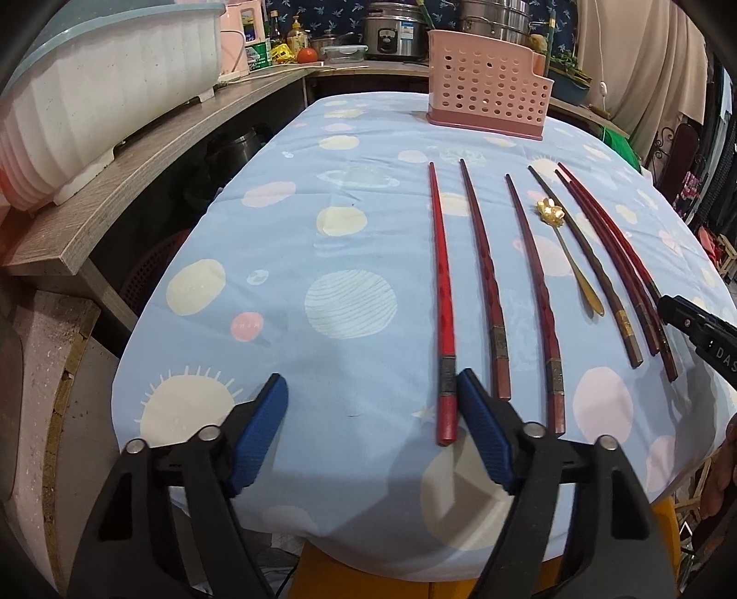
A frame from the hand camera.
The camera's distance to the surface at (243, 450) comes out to 70 mm.
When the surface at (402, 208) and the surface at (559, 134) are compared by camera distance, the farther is the surface at (559, 134).
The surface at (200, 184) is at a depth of 536 mm.
